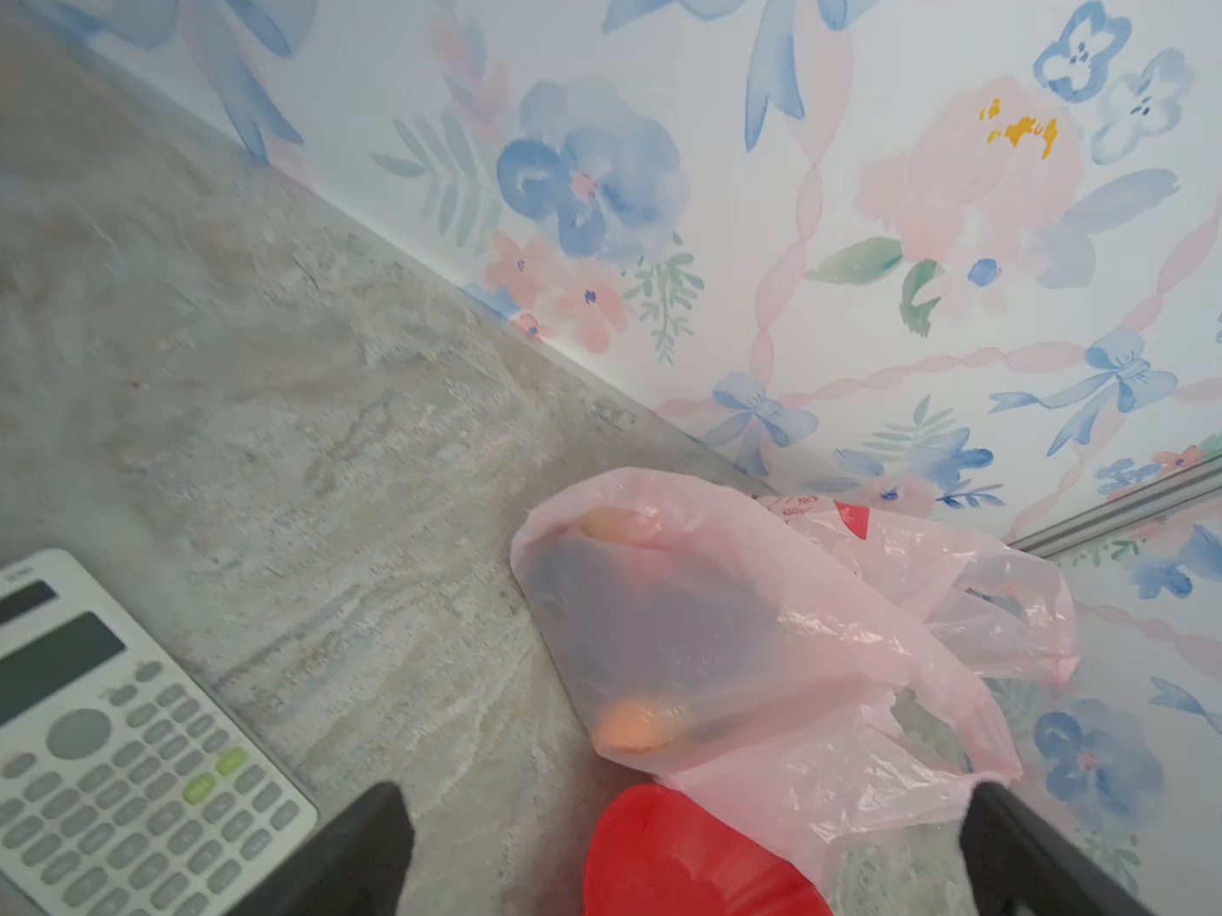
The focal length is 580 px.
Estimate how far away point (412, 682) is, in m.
0.354
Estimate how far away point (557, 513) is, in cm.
42.7
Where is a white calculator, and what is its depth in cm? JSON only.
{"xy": [54, 733], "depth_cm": 23.6}
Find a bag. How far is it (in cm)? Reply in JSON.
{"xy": [732, 658], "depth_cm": 40.0}
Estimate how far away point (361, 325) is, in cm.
43.6
